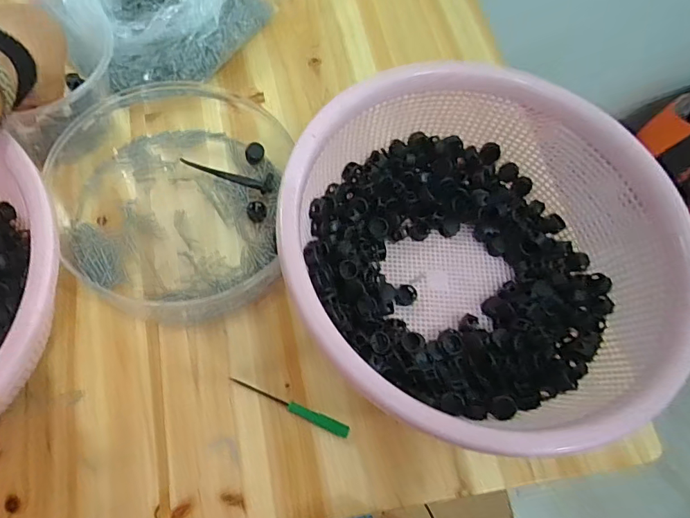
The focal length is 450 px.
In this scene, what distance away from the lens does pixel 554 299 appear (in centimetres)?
38.5

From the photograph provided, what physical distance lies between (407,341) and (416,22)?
389 mm

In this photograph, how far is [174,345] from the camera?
0.336 metres

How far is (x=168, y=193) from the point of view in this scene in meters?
0.388

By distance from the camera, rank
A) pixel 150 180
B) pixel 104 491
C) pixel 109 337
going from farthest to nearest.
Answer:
pixel 150 180 > pixel 109 337 > pixel 104 491

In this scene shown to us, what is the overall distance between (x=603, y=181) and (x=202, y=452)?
369 millimetres

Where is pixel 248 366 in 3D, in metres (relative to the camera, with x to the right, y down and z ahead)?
(-0.077, 0.086, 0.340)

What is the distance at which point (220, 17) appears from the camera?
17.26 inches

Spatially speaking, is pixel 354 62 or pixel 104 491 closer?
pixel 104 491

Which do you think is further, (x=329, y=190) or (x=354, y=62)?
(x=354, y=62)

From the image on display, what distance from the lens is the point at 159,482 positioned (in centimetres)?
29.3

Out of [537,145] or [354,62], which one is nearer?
[537,145]

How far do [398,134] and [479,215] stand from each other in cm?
10.0

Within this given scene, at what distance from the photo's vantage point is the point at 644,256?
13.65 inches

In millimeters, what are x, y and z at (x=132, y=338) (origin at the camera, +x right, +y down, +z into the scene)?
(-169, 64, 333)

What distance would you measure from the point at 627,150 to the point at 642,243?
0.222ft

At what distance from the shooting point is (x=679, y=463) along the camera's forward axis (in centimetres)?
128.4

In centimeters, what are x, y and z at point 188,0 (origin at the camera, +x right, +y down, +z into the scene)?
(-14.1, -22.8, 40.3)

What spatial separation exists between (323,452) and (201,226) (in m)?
0.213

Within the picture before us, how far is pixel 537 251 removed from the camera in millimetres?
400

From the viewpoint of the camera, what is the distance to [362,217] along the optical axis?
0.386 m

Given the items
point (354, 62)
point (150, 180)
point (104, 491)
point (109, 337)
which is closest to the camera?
point (104, 491)

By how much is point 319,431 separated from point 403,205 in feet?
0.659
